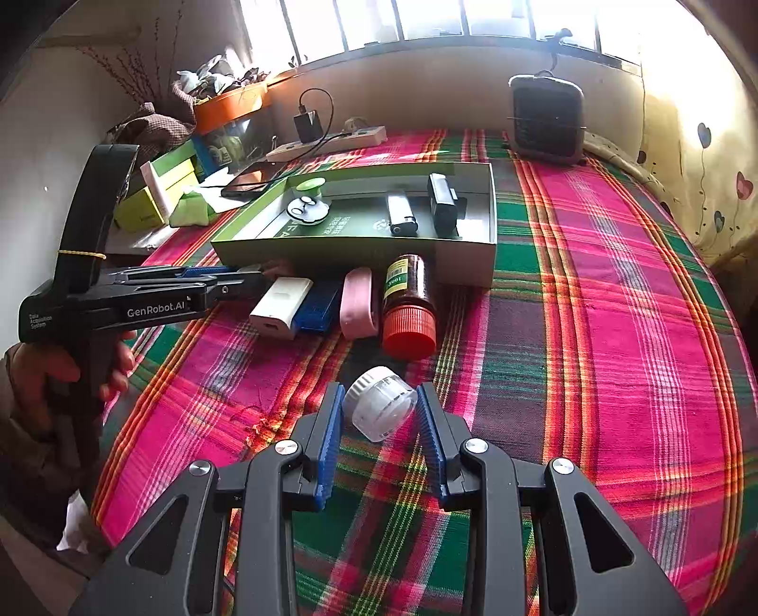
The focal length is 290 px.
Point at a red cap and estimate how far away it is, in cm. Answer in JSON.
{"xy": [410, 333], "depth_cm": 13.8}
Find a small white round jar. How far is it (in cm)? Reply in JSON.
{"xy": [379, 403], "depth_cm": 10.5}
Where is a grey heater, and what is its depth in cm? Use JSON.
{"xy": [547, 118], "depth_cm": 28.1}
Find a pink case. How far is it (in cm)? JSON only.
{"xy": [357, 303], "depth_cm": 16.4}
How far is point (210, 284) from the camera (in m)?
0.16
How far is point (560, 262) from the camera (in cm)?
18.7
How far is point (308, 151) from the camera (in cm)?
50.1
